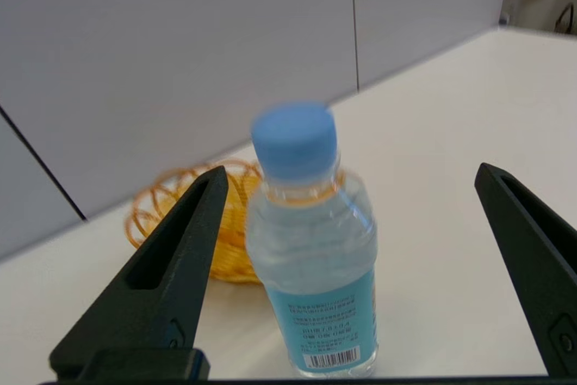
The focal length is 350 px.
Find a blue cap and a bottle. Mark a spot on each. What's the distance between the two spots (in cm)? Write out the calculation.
Blue cap: at (293, 130), depth: about 12.5 cm
Bottle: at (310, 222), depth: about 13.9 cm
Difference across the image: about 3.4 cm
Depth difference = 13.9 - 12.5 = 1.4 cm
Total distance = sqrt(difference across the image^2 + depth difference^2) = sqrt(3.4^2 + 1.4^2) = 3.7 cm
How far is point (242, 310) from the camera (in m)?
0.273
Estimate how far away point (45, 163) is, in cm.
33.2
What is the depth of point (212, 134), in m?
0.429
